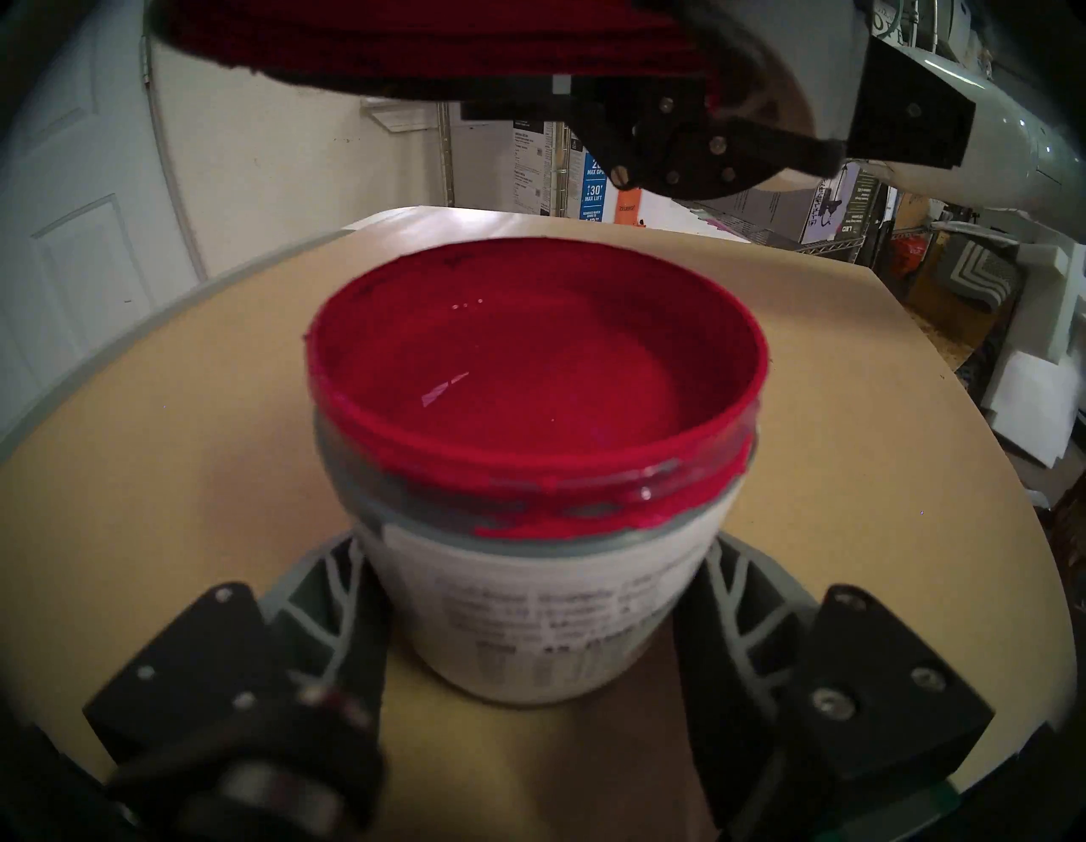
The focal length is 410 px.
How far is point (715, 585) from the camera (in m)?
0.079
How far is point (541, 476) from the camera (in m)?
0.048
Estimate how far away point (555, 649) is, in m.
0.069
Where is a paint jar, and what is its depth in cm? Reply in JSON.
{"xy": [544, 548], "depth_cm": 5.4}
